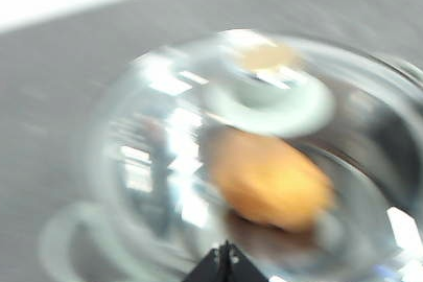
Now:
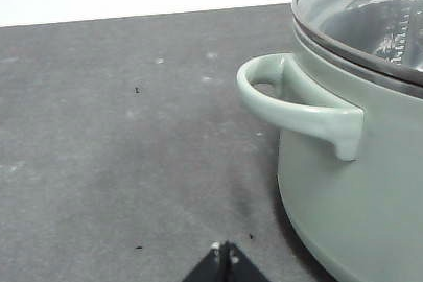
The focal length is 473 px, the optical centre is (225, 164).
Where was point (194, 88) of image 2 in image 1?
[28, 146]
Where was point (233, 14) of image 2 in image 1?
[53, 30]
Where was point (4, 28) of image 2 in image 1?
out of view
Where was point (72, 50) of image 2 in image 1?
out of view
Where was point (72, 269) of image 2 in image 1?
out of view
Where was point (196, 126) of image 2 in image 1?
[38, 198]
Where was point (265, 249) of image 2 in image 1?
out of view
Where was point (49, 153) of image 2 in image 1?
out of view
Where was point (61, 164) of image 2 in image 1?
out of view
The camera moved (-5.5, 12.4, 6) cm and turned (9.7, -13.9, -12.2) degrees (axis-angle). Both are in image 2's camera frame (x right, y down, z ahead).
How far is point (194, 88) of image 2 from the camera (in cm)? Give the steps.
Match in image 1: (28, 146)
Lens distortion: small
Without the rotation = (28, 146) rotated by (-9.7, 13.9, 12.2) degrees = (151, 198)
Disparity in y = 198 - 88 = 110 px
Pixels from centre = 198 - 164 = 34 px
Depth = (focal length × move down - pixels from centre × move ahead) / disparity = (473 × 12.4 - 34 × 6) / 110 = (5865.2 - 204) / 110 = 5661.2 / 110 = 51.5 cm
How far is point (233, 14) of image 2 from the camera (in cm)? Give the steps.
Match in image 1: (53, 30)
Lens distortion: small
Without the rotation = (53, 30) rotated by (-9.7, 13.9, 12.2) degrees = (199, 99)
Disparity in y = 99 - 14 = 85 px
Pixels from centre = 99 - 164 = -65 px
Depth = (focal length × move down - pixels from centre × move ahead) / disparity = (473 × 12.4 - (-65) × 6) / 85 = (5865.2 - (-390)) / 85 = 6255.2 / 85 = 73.6 cm
